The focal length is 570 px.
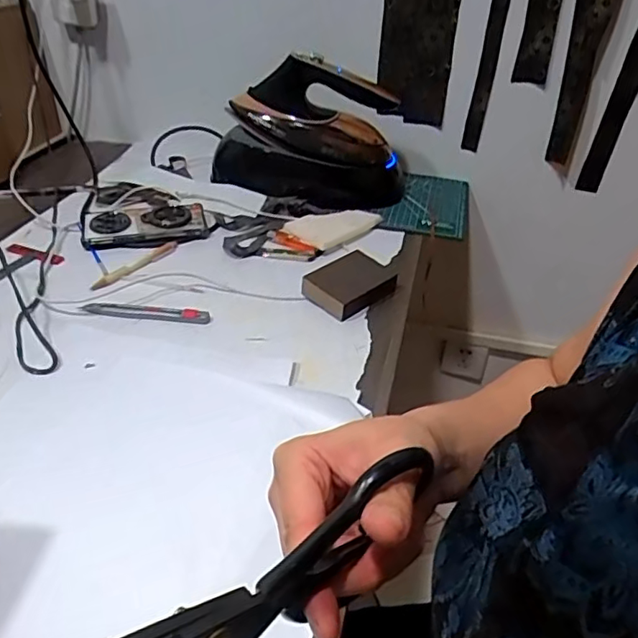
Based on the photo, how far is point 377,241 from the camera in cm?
80.5

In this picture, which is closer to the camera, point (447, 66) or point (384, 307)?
point (384, 307)

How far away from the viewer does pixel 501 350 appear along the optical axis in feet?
3.754

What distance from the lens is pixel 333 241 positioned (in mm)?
778

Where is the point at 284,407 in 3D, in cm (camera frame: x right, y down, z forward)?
(-3.2, 8.0, 51.7)

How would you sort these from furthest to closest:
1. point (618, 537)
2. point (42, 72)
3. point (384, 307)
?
1. point (42, 72)
2. point (384, 307)
3. point (618, 537)

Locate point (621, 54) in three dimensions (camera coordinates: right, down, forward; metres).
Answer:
(0.447, -0.391, 0.839)

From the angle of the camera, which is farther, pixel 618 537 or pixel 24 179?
pixel 24 179

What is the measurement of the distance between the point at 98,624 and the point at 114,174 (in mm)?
731

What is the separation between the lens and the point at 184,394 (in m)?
0.551

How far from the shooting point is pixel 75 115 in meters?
1.132

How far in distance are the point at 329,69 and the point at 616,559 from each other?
83.6 cm

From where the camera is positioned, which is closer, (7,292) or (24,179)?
(7,292)

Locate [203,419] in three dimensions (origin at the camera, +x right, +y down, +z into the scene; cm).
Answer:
(-10.6, 9.2, 52.1)

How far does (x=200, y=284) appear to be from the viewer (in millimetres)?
701

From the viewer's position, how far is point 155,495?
45.6 centimetres

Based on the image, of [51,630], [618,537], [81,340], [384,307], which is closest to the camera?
[618,537]

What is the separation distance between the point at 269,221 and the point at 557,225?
0.514 metres

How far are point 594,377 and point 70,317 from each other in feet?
1.815

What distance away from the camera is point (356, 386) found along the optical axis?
55.7cm

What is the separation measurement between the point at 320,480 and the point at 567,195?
2.868ft

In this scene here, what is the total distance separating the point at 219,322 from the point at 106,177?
0.431 metres

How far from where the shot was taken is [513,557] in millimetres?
234
